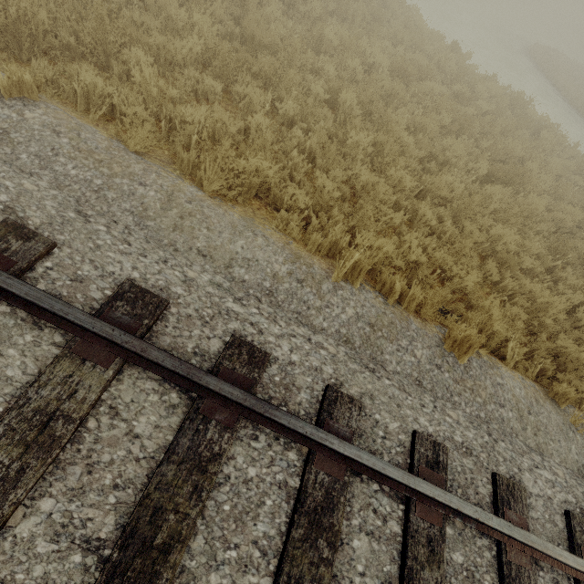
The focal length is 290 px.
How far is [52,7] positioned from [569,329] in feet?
31.9

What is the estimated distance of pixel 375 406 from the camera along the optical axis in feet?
9.25

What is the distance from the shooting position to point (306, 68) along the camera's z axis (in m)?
6.31

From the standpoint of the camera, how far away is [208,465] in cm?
205

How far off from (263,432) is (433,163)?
22.7 feet

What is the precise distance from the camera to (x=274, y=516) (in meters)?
2.10

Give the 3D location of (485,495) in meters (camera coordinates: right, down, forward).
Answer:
(1.88, 1.98, 2.83)

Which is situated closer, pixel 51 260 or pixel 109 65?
pixel 51 260

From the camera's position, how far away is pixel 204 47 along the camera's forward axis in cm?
491

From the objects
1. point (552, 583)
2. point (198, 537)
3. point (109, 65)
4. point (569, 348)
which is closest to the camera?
point (198, 537)

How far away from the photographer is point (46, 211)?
2510mm

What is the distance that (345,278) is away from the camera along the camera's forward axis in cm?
382

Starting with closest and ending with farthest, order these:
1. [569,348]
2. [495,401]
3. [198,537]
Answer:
[198,537] < [495,401] < [569,348]

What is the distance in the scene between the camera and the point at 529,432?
12.0 feet

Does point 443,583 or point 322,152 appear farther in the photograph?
point 322,152

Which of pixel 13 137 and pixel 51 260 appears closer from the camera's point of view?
pixel 51 260

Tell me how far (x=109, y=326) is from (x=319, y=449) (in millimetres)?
1853

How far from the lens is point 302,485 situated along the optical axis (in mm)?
2217

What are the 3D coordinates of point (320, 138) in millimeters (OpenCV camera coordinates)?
(528, -2826, 5367)

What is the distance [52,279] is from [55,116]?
2146mm

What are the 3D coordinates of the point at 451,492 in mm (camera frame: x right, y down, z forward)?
(1480, 1862, 2715)

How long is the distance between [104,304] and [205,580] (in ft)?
6.52
